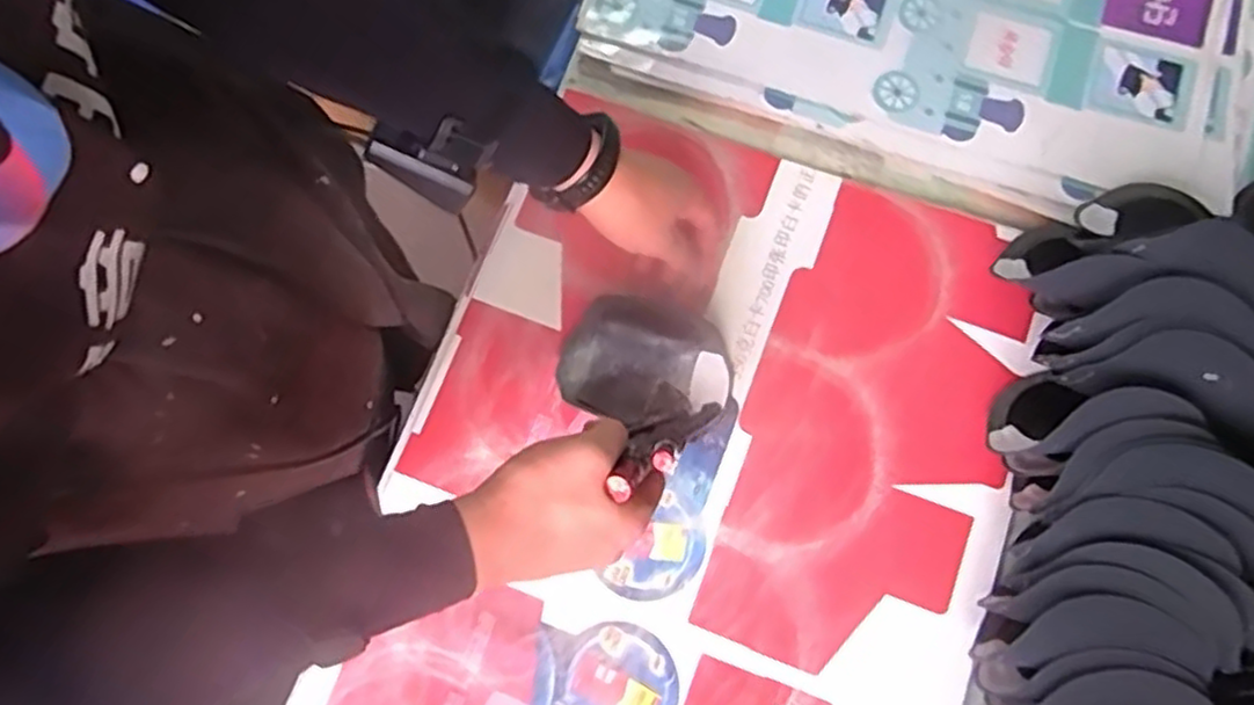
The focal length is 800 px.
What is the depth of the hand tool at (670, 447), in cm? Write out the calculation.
Edge pixels: (610, 498), (712, 402)
Real size parallel to the image plane ~ 8.1 cm
Size in pixels = sqrt((712 - 610)**2 + (498 - 402)**2) = 140 px
Depth = focal length * real size / size in pixels = 800 * 8.1 / 140 = 46.3 cm
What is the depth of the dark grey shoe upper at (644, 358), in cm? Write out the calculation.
Edge pixels: (556, 369), (732, 369)
Real size parallel to the image plane ~ 13.9 cm
Size in pixels = 732 - 556 = 176 px
Depth = focal length * real size / size in pixels = 800 * 13.9 / 176 = 63.2 cm
